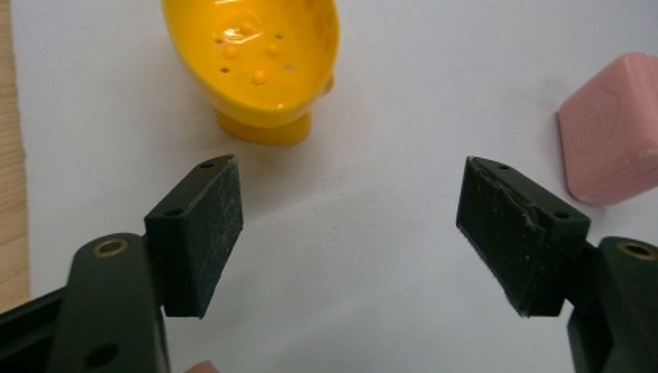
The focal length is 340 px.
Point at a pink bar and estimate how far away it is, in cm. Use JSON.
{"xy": [612, 132], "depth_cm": 17.5}
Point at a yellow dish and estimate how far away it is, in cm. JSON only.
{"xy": [256, 53], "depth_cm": 17.3}
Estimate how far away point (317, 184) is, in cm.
17.0
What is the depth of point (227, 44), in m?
0.172
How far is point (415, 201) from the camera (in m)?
0.175
